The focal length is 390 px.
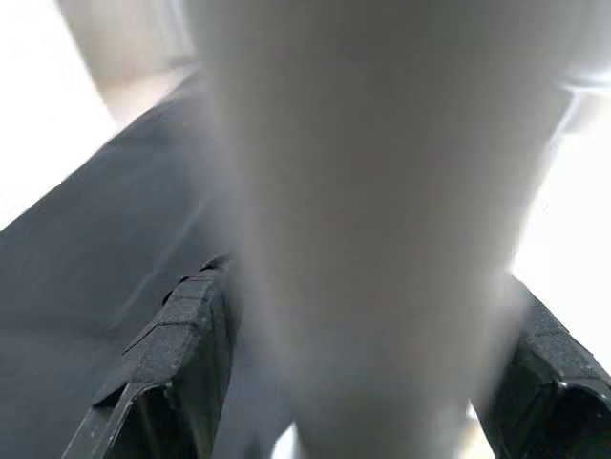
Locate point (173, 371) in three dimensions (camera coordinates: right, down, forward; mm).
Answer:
(-21, 23, 62)

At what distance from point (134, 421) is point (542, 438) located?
67 millimetres

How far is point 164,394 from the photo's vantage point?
61 millimetres

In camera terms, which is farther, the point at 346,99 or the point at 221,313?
the point at 221,313

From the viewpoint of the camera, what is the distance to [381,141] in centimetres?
6.1

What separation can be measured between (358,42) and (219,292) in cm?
5.3

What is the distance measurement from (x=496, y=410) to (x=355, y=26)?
7.1cm

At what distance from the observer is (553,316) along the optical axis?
0.074 m

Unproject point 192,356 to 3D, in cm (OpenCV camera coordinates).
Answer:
(-1.9, 2.2, 6.6)

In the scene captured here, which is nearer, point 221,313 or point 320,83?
point 320,83

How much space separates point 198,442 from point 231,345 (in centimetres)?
2.1

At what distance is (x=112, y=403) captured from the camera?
61mm

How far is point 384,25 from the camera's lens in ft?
0.181

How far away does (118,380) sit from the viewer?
6.2 centimetres

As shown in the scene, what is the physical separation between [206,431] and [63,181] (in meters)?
0.319

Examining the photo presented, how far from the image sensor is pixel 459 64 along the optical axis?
0.062m

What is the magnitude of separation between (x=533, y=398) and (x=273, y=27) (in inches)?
2.91

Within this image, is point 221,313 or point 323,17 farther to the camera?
point 221,313

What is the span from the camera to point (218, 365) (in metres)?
0.077

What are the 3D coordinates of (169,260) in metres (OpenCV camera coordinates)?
(-0.081, 0.021, 0.232)

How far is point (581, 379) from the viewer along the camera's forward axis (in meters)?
0.062
